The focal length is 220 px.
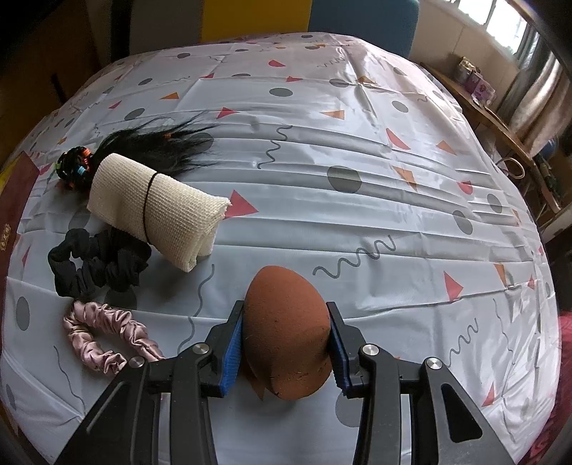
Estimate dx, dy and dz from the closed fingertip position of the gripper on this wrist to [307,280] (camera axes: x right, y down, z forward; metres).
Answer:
(0.014, -0.017, 0.007)

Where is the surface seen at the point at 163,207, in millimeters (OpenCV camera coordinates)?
(-64, -22, 102)

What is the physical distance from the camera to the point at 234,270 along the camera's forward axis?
0.442 ft

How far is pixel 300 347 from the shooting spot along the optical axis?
9.0cm

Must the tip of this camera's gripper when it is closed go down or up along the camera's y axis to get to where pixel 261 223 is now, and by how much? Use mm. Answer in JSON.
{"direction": "up", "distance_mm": 55}

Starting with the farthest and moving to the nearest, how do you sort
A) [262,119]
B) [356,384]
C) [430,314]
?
[262,119], [430,314], [356,384]

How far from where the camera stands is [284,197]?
161mm

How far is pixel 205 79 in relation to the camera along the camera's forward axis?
0.25 m

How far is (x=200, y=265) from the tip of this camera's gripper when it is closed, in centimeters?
6.1

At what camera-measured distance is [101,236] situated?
108 millimetres

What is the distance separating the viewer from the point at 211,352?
0.07m

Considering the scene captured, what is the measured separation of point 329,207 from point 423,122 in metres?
0.24

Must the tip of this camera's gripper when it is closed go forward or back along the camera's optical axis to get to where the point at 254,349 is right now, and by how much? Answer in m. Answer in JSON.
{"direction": "back", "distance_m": 0.036}

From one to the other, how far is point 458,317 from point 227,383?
0.578 feet

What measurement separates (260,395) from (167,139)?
0.20 metres

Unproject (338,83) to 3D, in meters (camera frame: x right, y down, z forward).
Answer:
(0.081, -0.251, 0.254)

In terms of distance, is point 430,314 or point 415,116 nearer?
point 430,314

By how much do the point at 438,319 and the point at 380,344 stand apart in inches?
2.21

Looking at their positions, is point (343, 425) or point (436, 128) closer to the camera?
point (343, 425)

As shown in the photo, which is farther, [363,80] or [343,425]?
[363,80]

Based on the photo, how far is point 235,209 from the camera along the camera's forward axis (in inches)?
6.02

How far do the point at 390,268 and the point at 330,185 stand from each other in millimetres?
80

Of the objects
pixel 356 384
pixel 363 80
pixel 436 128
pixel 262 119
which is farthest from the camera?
pixel 363 80

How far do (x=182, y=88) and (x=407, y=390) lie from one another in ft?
1.30

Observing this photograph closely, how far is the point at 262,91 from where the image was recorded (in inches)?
9.17

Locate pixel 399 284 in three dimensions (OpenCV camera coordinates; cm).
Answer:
(8.1, 2.5, 14.0)

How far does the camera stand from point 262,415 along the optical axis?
0.321ft
